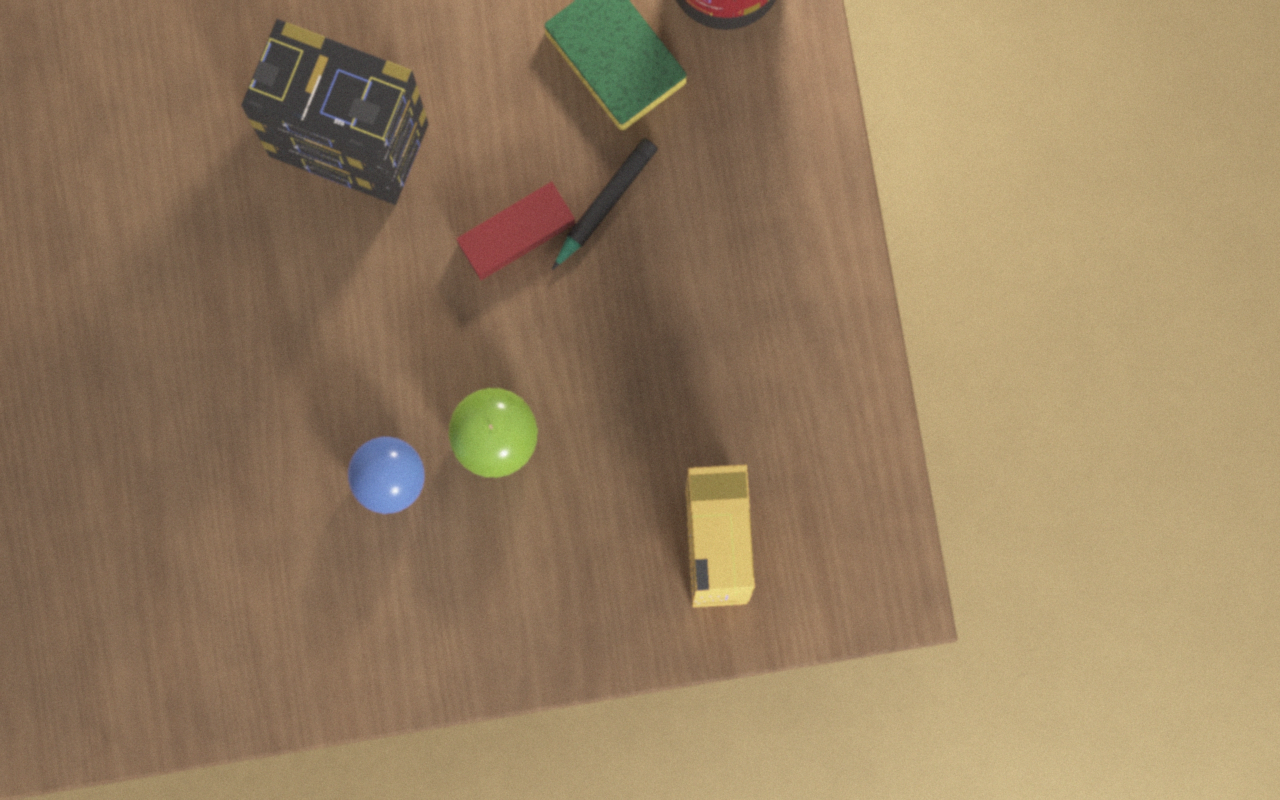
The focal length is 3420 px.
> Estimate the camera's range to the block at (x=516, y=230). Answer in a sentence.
The block at (x=516, y=230) has a depth from the camera of 8.4 feet.
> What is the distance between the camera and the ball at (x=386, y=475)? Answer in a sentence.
The ball at (x=386, y=475) is at a depth of 8.2 feet.
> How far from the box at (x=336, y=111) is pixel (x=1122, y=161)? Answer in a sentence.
Between pixel (x=1122, y=161) and the box at (x=336, y=111), the distance is 3.9 feet.
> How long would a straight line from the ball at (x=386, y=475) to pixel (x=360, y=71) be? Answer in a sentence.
A straight line from the ball at (x=386, y=475) to pixel (x=360, y=71) would be 1.0 feet long.
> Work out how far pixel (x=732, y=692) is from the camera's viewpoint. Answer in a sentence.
Seen from the camera, pixel (x=732, y=692) lies at a depth of 10.8 feet.
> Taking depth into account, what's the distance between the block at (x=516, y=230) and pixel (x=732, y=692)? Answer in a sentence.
The distance of the block at (x=516, y=230) from pixel (x=732, y=692) is about 2.8 feet.
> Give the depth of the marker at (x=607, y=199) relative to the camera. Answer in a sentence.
The photo places the marker at (x=607, y=199) at a depth of 8.5 feet.
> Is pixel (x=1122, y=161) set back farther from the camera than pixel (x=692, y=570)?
Yes
